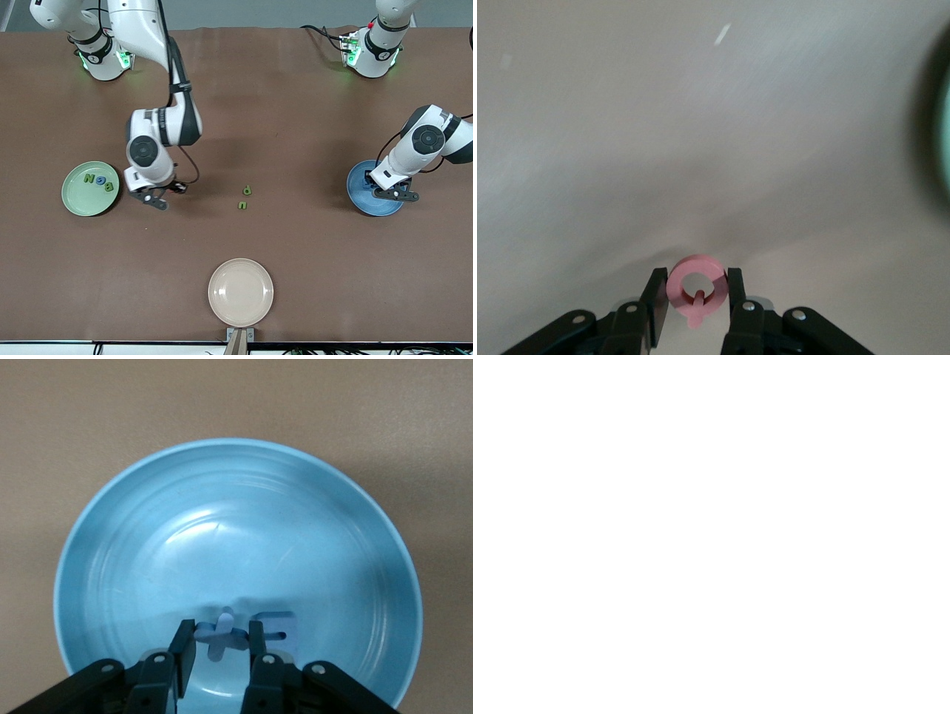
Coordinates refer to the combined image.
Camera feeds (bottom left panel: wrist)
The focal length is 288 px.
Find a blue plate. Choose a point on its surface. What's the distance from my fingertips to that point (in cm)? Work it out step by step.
Where the fingertips would meet: at (220, 647), depth: about 16.4 cm
Blue plate: at (236, 573), depth: about 17.4 cm
Ahead = object depth - fingertip depth = 17.4 - 16.4 = 1.0 cm
Right of the fingertips: about 0.9 cm
Down from the fingertips: about -4.2 cm
Straight-line distance = sqrt(ahead^2 + right^2 + down^2) = sqrt(1.0^2 + 0.9^2 + (-4.2)^2) = 4.4 cm
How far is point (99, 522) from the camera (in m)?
0.160
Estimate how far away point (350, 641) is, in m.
0.171
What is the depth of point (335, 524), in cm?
15.8
